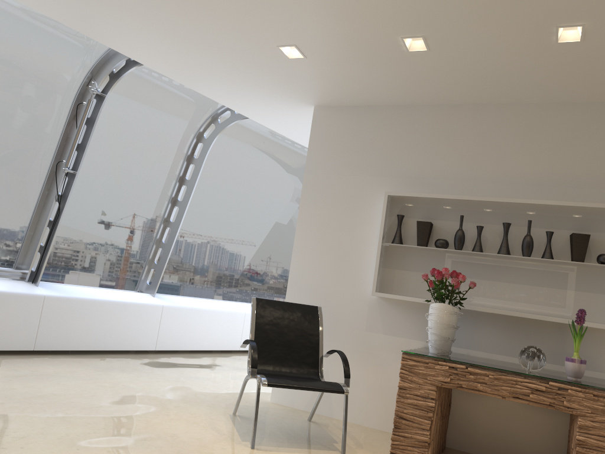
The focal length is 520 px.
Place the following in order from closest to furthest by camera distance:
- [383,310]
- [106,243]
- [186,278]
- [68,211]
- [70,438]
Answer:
1. [70,438]
2. [383,310]
3. [68,211]
4. [106,243]
5. [186,278]

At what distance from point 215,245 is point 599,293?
5.22m

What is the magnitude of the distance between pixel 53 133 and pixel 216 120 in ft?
6.42

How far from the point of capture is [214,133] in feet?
21.9

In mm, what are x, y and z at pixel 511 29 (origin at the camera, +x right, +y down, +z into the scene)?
(1332, -1261, 3342)

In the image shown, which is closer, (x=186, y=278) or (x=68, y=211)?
(x=68, y=211)

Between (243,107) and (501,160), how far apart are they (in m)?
2.69

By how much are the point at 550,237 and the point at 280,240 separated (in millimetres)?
5271

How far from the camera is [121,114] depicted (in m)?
6.02

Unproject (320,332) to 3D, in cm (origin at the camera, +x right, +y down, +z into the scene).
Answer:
(15, 89, 442)

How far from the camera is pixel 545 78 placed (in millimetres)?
3936

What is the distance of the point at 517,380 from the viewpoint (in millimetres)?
3403

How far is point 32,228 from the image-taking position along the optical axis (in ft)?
18.6

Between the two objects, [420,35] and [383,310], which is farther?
[383,310]

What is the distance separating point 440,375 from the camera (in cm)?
360

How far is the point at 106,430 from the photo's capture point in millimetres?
3390

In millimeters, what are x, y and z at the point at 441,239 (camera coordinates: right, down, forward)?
(1152, 106, 4357)

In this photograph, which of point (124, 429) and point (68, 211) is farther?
point (68, 211)

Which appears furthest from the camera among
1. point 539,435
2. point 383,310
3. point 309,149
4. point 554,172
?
point 309,149

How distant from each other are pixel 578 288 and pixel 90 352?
5.16 m

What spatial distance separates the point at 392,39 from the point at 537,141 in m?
1.58

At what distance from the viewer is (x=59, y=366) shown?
16.7 ft

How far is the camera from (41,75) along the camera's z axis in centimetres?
527
